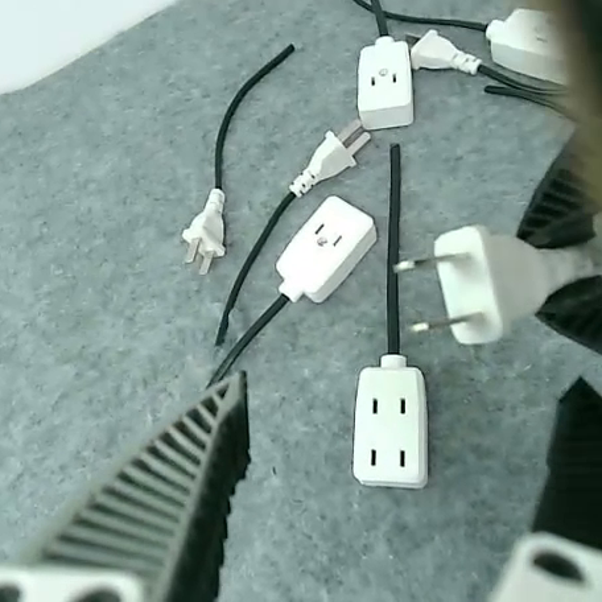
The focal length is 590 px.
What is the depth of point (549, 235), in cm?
14.3
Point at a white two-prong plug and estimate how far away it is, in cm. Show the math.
Location: (205, 233)
Endpoints: (184, 232), (223, 231)
Size in the image = sqrt((223 - 184)^2 + (232 - 231)^2) = 39 px
True size: about 2.2 cm
Distance from the camera = focal length * true size / size in the image = 590 * 2.2 / 39 = 33.3 cm
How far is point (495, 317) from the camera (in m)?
0.120
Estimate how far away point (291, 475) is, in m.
0.273
